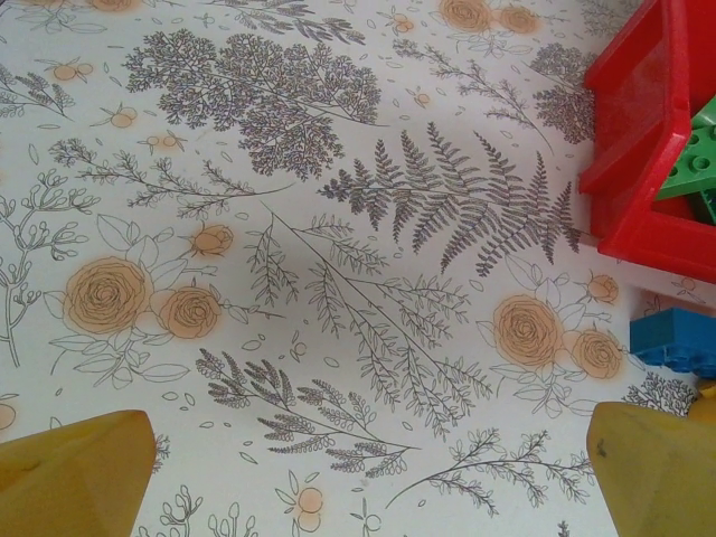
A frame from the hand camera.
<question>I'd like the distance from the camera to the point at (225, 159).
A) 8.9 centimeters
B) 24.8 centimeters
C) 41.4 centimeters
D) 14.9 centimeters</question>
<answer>B) 24.8 centimeters</answer>
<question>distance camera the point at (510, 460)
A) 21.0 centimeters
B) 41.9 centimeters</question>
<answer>A) 21.0 centimeters</answer>
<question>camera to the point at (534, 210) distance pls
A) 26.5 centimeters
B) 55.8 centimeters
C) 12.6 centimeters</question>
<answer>A) 26.5 centimeters</answer>
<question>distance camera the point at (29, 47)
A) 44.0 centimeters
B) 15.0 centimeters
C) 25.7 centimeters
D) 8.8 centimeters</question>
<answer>C) 25.7 centimeters</answer>
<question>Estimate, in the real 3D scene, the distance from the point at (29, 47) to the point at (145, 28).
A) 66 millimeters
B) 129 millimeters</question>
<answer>A) 66 millimeters</answer>
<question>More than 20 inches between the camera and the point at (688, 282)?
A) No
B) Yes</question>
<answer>A) No</answer>
